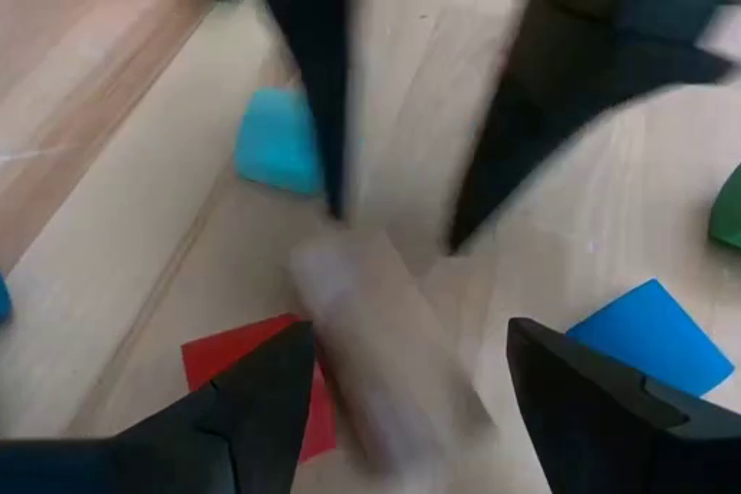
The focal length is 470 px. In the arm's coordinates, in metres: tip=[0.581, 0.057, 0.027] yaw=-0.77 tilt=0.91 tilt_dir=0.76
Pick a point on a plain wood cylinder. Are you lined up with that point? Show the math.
Plain wood cylinder: pixel (374, 352)
Going straight down, the gripper lands at: (403, 342)
Error right in the picture ≈ -0.007 m
Error up in the picture ≈ -0.003 m
Picture right, in the arm's axes = (cos(yaw), sin(yaw)) = (cos(-0.77), sin(-0.77)) = (0.718, -0.696)
Picture up, in the arm's axes = (-sin(yaw), cos(yaw)) = (0.696, 0.718)
Move = error right × picture right + error up × picture up = -0.007 × (0.718, -0.696) + (-0.003) × (0.696, 0.718) = (-0.007, 0.003) m
Goal = tip + move = (0.581, 0.057) + (-0.007, 0.003) = (0.574, 0.060) m
Length of the move = √((-0.007)² + 0.003²) = 0.008 m
Lined up (within 0.02 m)? 0.008 < 0.02, so yes
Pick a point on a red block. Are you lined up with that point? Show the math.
Red block: pixel (218, 353)
Going straight down, the gripper lands at: (403, 342)
Error right in the picture ≈ -0.044 m
Error up in the picture ≈ -0.002 m
Picture right, in the arm's axes = (cos(yaw), sin(yaw)) = (cos(-0.77), sin(-0.77)) = (0.718, -0.696)
Picture up, in the arm's axes = (-sin(yaw), cos(yaw)) = (0.696, 0.718)
Move = error right × picture right + error up × picture up = -0.044 × (0.718, -0.696) + (-0.002) × (0.696, 0.718) = (-0.033, 0.029) m
Goal = tip + move = (0.581, 0.057) + (-0.033, 0.029) = (0.548, 0.086) m
Length of the move = √((-0.033)² + 0.029²) = 0.044 m
Lined up (within 0.02 m)? 0.044 ≥ 0.02, so no
